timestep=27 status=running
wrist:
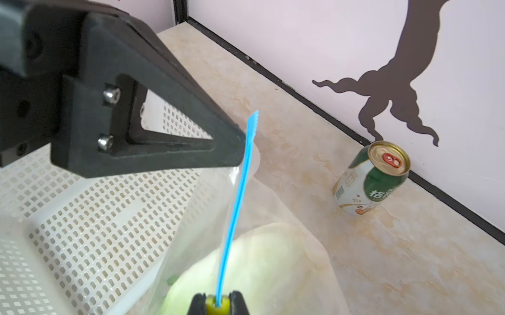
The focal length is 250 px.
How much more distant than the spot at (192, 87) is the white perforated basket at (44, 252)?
0.21 m
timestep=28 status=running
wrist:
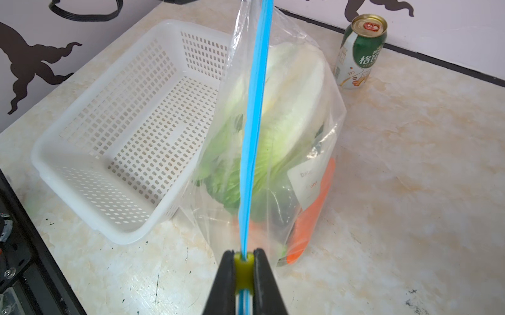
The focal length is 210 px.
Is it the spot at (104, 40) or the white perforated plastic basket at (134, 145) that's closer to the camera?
the white perforated plastic basket at (134, 145)
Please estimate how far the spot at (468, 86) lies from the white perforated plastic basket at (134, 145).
0.66 m
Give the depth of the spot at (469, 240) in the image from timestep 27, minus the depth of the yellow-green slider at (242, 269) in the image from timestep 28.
0.36 m
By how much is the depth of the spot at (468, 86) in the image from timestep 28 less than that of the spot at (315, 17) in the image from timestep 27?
0.11 m
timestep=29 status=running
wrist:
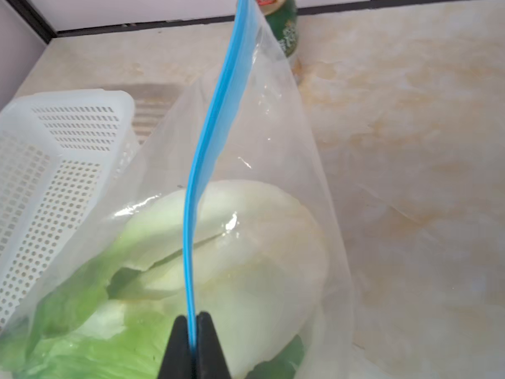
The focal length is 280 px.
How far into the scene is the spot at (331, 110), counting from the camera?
0.36 m
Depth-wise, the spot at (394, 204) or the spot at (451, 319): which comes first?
the spot at (451, 319)
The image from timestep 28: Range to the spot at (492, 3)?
0.36 m
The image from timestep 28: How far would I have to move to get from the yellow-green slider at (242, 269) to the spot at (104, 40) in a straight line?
0.80 m
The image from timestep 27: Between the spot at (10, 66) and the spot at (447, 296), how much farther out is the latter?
0.33 m
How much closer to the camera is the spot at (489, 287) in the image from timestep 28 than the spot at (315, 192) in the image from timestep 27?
0.16 m
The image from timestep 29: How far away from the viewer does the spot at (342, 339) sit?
0.27 m
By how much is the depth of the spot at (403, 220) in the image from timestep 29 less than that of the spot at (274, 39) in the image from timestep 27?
0.30 m
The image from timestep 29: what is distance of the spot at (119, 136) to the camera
0.28 m
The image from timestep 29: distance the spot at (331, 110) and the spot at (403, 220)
0.14 m
